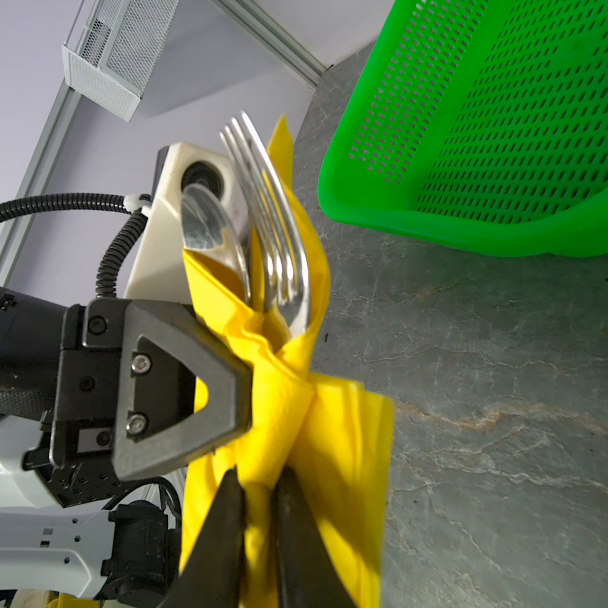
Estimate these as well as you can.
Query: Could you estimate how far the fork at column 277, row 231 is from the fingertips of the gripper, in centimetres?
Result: 6.6 centimetres.
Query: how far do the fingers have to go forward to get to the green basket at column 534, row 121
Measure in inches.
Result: Still 9.7 inches.
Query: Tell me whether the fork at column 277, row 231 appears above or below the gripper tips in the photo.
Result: The fork at column 277, row 231 appears above the gripper tips in the photo.
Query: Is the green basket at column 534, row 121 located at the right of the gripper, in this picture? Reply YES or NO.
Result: YES
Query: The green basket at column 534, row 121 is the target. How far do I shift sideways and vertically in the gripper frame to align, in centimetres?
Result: Move 23.0 centimetres right and 7.9 centimetres up.
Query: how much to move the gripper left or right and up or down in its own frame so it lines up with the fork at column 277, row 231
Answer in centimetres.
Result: It's 0.6 centimetres right and 6.1 centimetres up.
